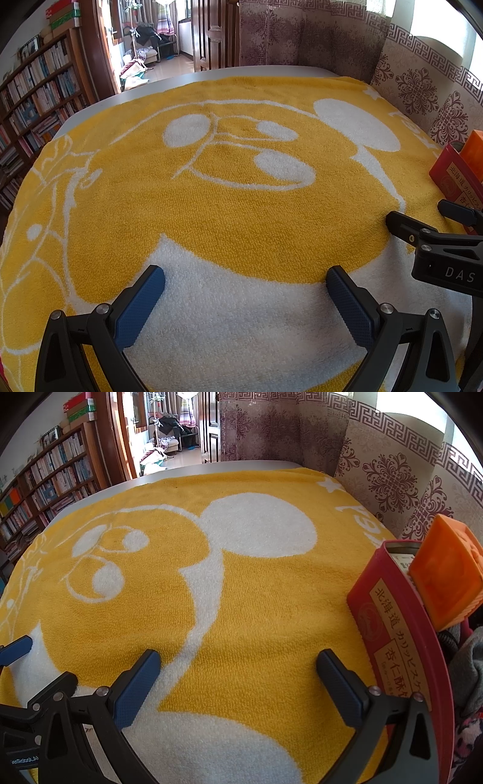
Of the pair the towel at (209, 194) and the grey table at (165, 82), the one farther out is the grey table.
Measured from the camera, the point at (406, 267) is 10 centimetres away.
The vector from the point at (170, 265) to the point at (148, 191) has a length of 7 centimetres.
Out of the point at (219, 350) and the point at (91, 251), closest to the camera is the point at (219, 350).
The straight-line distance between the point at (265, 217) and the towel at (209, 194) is 5 centimetres.
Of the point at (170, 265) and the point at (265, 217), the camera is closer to the point at (170, 265).
